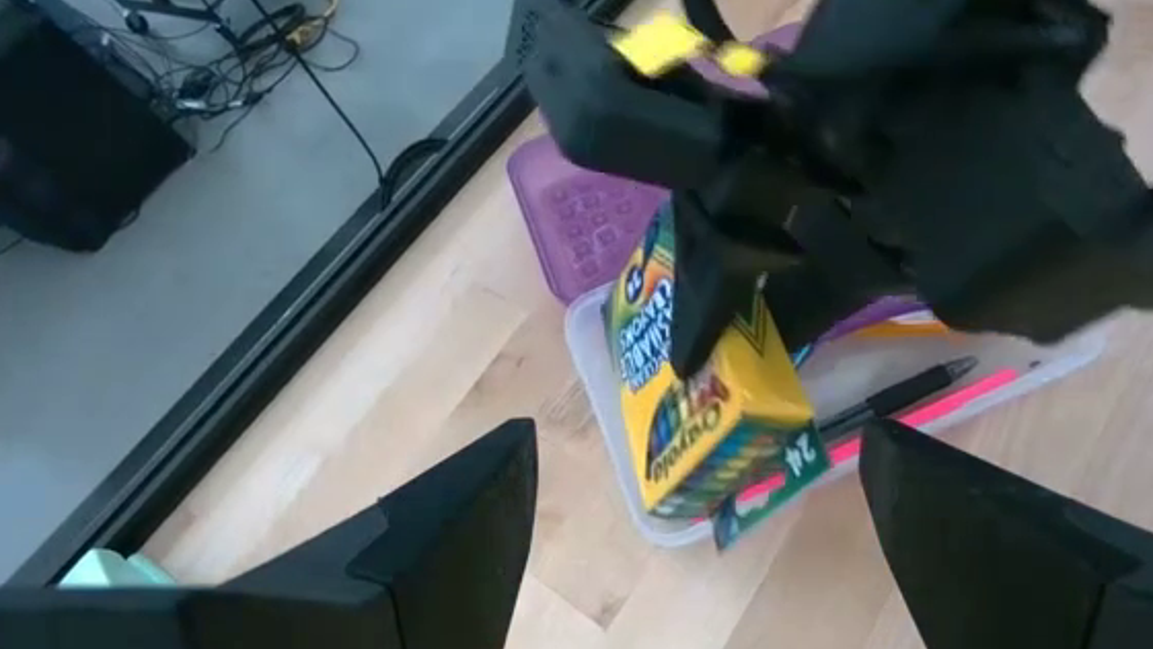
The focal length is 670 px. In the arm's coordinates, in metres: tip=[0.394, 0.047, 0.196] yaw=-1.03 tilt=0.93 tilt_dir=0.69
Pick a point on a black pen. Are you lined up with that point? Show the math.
Black pen: pixel (905, 393)
Where the gripper would land if it went straight down: (765, 636)
Gap right in the picture: about 0.075 m
Gap up in the picture: about 0.102 m
Picture right, in the arm's axes = (cos(yaw), sin(yaw)) = (cos(-1.03), sin(-1.03)) = (0.515, -0.857)
Picture up, in the arm's axes = (-sin(yaw), cos(yaw)) = (0.857, 0.515)
Move = gap right * picture right + gap up * picture up = 0.075 * (0.515, -0.857) + 0.102 * (0.857, 0.515) = (0.126, -0.012) m
Goal = tip + move = (0.394, 0.047) + (0.126, -0.012) = (0.520, 0.035) m
Length of the move = sqrt(0.126^2 + (-0.012)^2) = 0.127 m
Lined up (within 0.02 m)? 0.127 >= 0.02, so no
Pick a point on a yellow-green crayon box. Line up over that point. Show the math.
Yellow-green crayon box: pixel (712, 424)
Where the gripper would land if it went straight down: (765, 636)
Gap right in the picture: about -0.006 m
Gap up in the picture: about 0.049 m
Picture right, in the arm's axes = (cos(yaw), sin(yaw)) = (cos(-1.03), sin(-1.03)) = (0.515, -0.857)
Picture up, in the arm's axes = (-sin(yaw), cos(yaw)) = (0.857, 0.515)
Move = gap right * picture right + gap up * picture up = -0.006 * (0.515, -0.857) + 0.049 * (0.857, 0.515) = (0.039, 0.030) m
Goal = tip + move = (0.394, 0.047) + (0.039, 0.030) = (0.433, 0.077) m
Length of the move = sqrt(0.039^2 + 0.030^2) = 0.049 m
Lined up to begin with (within 0.02 m)? 0.049 >= 0.02, so no
